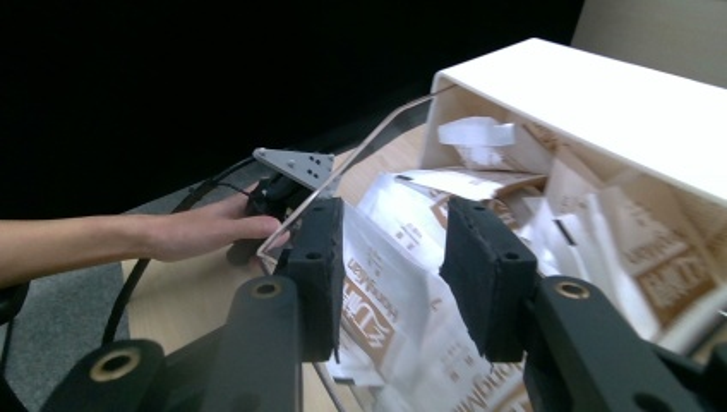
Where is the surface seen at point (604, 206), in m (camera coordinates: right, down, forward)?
(0.082, 0.000, 0.126)

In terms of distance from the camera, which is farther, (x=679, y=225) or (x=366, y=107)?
(x=366, y=107)

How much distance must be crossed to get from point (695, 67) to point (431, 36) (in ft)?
3.40

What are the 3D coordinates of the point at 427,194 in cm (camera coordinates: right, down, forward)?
(2.9, -0.5, 16.5)

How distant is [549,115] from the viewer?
13.6 cm

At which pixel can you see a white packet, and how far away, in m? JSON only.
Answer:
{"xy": [390, 265], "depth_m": 0.160}

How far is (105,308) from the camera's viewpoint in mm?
1243

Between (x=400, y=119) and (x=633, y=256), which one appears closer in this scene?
(x=633, y=256)

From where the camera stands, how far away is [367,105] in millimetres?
856

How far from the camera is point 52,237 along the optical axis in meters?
0.34

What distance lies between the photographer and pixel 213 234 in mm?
345

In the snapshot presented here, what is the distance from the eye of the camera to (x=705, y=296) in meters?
0.13

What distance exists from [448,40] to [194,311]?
32.15 inches

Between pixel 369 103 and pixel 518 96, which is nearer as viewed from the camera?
pixel 518 96

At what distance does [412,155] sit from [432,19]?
2.483 feet

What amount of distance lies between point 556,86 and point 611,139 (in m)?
0.04

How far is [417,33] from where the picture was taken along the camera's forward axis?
2.723 ft

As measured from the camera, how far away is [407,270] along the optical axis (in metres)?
0.16
